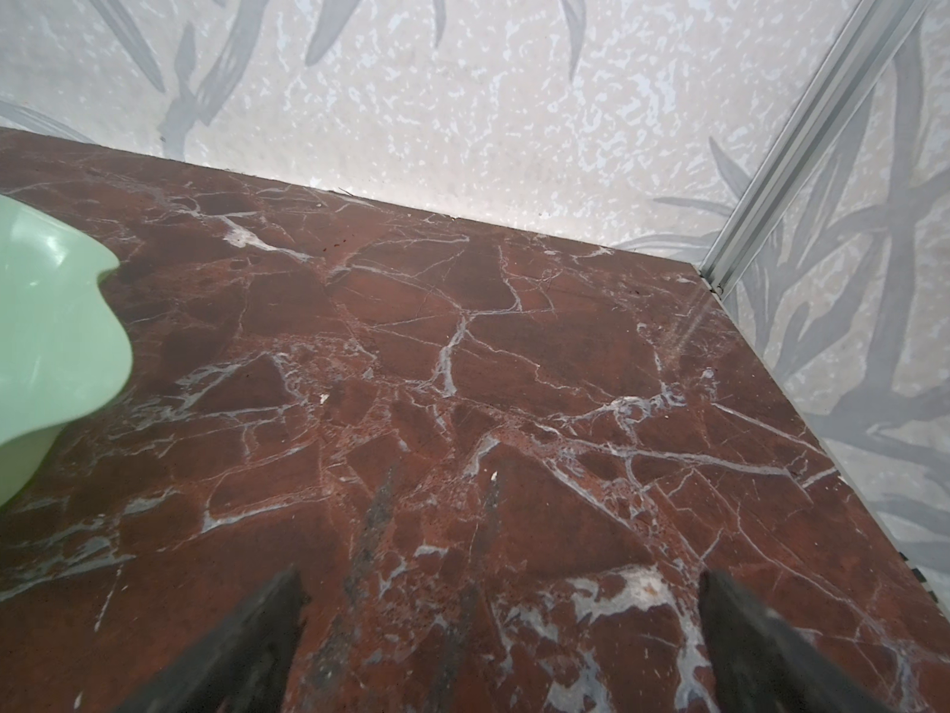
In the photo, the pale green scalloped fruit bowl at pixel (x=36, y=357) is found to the left of the gripper.
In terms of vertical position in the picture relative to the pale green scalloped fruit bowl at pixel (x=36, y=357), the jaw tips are further down.
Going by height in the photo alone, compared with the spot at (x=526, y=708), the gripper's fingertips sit higher.
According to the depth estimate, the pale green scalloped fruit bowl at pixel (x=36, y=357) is 7 inches from the camera.
